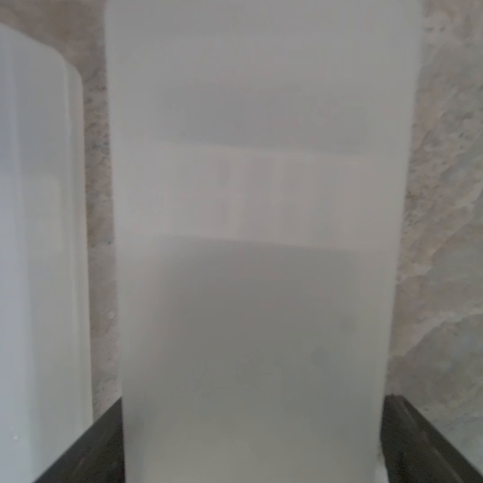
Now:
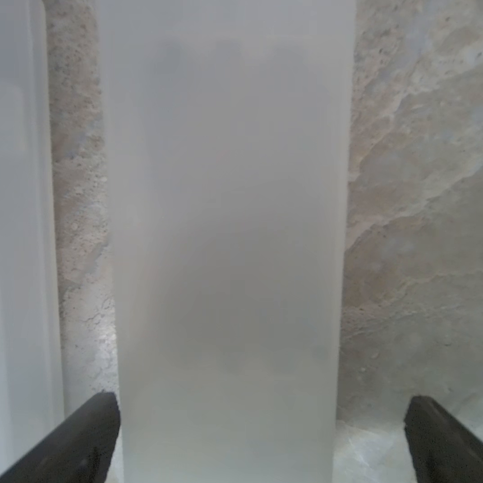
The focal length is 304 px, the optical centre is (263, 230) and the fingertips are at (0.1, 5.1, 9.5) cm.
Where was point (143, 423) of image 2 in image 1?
out of view
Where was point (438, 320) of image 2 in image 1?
out of view
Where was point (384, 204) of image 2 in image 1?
[457, 299]
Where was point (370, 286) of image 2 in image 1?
[437, 385]
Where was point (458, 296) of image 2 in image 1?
out of view
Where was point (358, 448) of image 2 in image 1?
out of view
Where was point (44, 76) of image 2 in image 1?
[81, 156]
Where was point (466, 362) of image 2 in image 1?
out of view
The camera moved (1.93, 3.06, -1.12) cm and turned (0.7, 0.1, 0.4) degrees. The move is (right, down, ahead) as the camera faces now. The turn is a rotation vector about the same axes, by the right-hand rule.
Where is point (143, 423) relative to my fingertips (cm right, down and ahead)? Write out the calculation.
In image 1: out of view, so can't triangulate
Depth ≈ 12.0 cm
Right of the camera ≈ -4.7 cm
Down from the camera ≈ 7.1 cm
Offset = (right, down, depth) − fingertips = (-4.7, 7.1, 12.0) − (0.1, 5.1, 9.5) = (-4.8, 2.0, 2.5) cm
Between the fingers? no
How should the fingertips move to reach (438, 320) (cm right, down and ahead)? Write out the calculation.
In image 1: out of view, so can't triangulate
Depth ≈ 11.4 cm
Right of the camera ≈ 6.6 cm
Down from the camera ≈ 3.2 cm
Offset = (right, down, depth) − fingertips = (6.6, 3.2, 11.4) − (0.1, 5.1, 9.5) = (6.5, -1.9, 1.9) cm
Between the fingers? no
